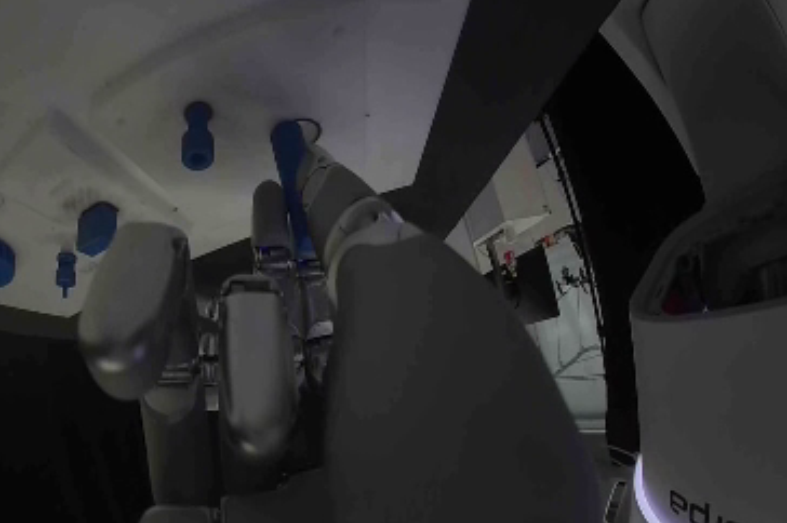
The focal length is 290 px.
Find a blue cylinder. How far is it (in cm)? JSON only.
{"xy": [197, 143], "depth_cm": 9.4}
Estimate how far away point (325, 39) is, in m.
0.09
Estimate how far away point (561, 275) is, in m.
3.11
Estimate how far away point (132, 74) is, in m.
0.07
